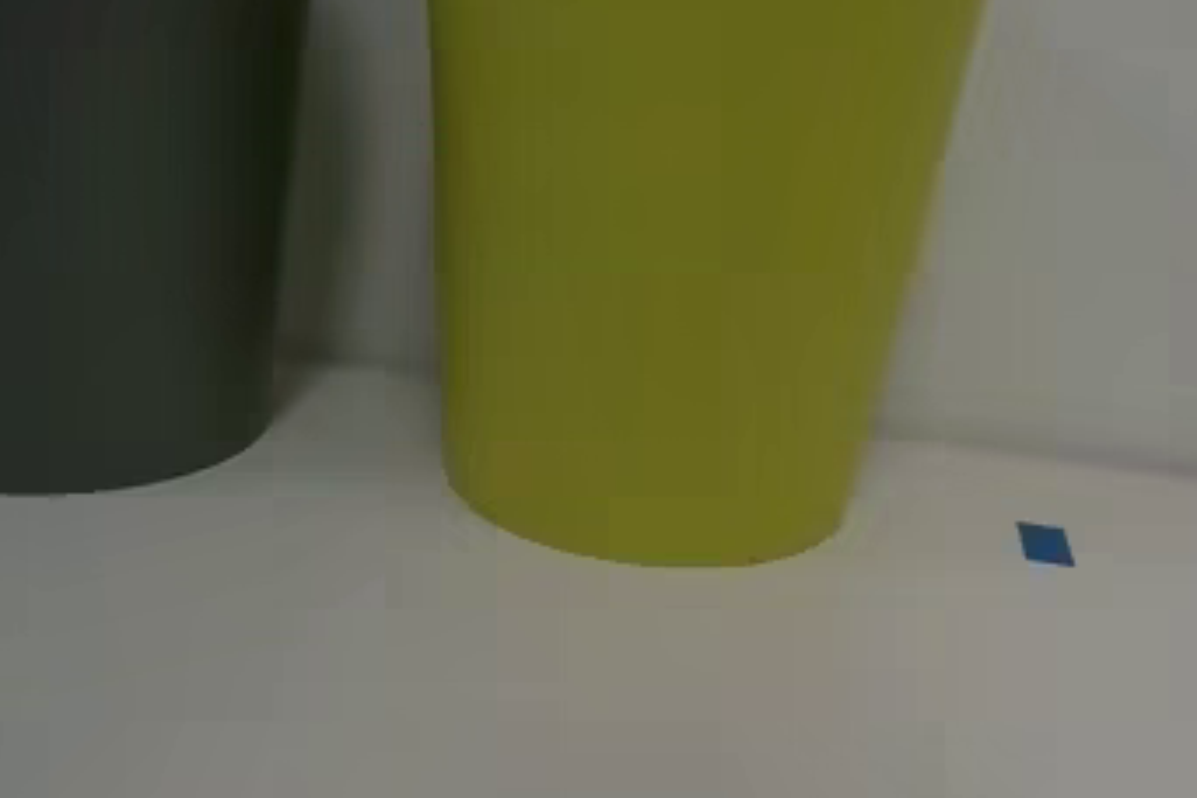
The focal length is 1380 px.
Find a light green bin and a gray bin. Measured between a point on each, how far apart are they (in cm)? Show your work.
Light green bin: pixel (698, 187), depth ≈ 41.9 cm
Gray bin: pixel (54, 134), depth ≈ 42.2 cm
Offset in the image plane ≈ 20.0 cm
Depth offset = 42.2 − 41.9 = 0.3 cm
Total distance = √(offset in the image plane² + depth offset²) = √(20.0² + 0.3²) = 20.0 cm
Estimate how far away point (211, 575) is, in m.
0.437
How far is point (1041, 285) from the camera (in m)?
0.600
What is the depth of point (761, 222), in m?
0.427
